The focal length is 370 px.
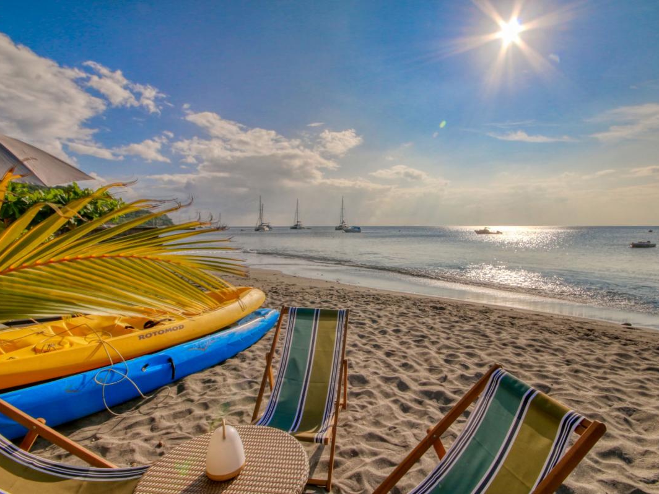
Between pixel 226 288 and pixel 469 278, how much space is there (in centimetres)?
1587

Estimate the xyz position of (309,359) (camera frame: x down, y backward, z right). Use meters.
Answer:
(1.01, -3.32, -0.18)

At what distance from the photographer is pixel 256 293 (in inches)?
243

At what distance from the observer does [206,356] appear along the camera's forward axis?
4318mm

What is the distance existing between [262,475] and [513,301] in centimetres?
1045

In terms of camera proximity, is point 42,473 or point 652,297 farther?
point 652,297

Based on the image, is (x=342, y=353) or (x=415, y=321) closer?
(x=342, y=353)

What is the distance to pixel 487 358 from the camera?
186 inches

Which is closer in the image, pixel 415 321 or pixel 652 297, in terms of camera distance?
pixel 415 321

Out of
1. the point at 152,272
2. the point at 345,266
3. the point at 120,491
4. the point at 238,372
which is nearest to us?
the point at 152,272

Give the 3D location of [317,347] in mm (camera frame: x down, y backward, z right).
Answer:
(930, -3418, -107)

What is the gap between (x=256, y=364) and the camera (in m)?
4.52

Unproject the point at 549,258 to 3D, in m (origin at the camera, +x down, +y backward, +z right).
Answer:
(0.84, -26.06, 15.90)

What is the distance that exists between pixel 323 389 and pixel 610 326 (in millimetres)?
7069

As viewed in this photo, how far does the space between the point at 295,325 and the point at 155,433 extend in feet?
4.73

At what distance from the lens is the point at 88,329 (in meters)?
3.94

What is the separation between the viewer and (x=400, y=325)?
6.32 m

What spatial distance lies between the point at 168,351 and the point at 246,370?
0.89 m

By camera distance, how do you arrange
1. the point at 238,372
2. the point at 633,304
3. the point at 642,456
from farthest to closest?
the point at 633,304
the point at 238,372
the point at 642,456

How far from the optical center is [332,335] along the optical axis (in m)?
3.49

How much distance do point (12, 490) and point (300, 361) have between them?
6.59 feet

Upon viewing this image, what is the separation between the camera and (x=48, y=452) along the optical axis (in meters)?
2.90

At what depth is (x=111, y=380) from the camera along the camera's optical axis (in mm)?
3430
